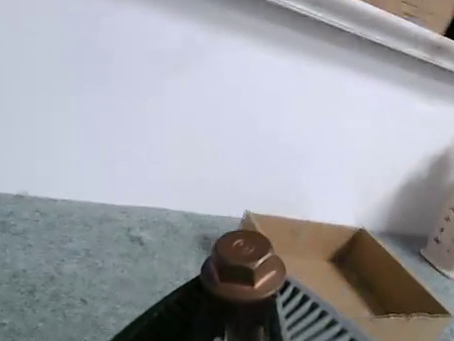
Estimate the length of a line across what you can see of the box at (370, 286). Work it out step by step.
True size ≈ 19.6 cm
Edge pixels: (282, 217), (437, 339)
Size in the image = √((437 - 282)² + (339 - 217)²) = 197 px
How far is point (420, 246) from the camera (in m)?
0.71
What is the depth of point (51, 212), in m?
0.45
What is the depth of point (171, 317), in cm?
10.7
